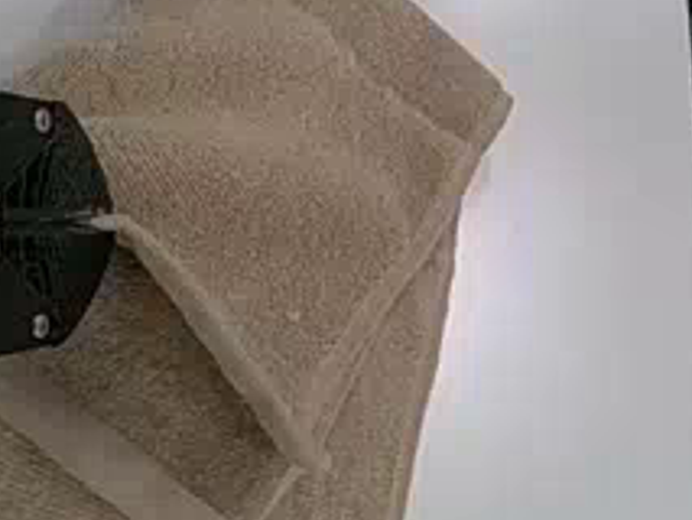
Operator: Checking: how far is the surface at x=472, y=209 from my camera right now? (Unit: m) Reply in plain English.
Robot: Measured from the camera, the surface at x=472, y=209 is 0.370 m away.
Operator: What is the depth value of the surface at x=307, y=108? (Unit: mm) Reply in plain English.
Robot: The depth of the surface at x=307, y=108 is 291 mm.
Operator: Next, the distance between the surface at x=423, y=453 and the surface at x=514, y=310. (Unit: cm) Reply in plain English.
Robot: The distance separating the surface at x=423, y=453 and the surface at x=514, y=310 is roughly 10.0 cm.
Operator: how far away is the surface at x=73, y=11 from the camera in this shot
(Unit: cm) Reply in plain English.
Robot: From where the picture was taken, the surface at x=73, y=11 is about 26.8 cm away.
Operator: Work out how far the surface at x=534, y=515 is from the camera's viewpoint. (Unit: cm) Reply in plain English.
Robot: The camera sees the surface at x=534, y=515 at a depth of 32.5 cm.
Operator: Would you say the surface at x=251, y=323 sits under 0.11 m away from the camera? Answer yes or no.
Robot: no
